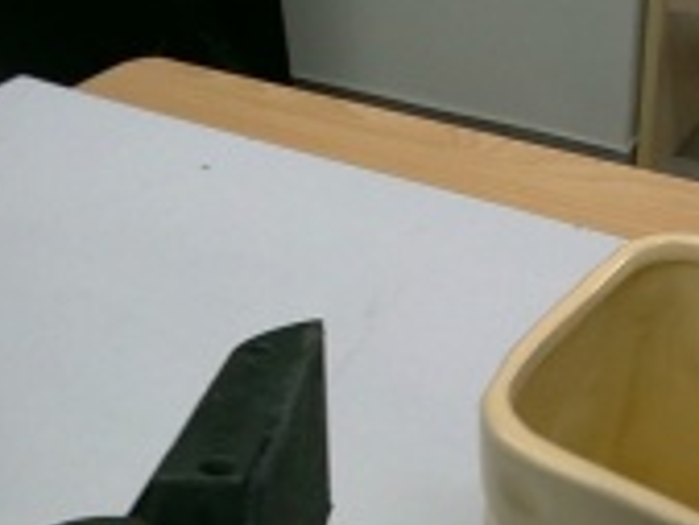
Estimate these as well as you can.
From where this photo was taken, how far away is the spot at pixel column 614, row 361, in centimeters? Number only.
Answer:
21
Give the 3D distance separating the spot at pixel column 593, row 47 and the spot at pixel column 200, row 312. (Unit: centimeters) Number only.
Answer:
120
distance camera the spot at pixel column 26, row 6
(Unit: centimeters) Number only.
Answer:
131
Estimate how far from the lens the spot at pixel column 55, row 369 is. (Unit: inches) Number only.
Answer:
14
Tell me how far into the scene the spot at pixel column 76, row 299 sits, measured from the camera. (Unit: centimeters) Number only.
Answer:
40
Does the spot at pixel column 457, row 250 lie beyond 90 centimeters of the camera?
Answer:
no
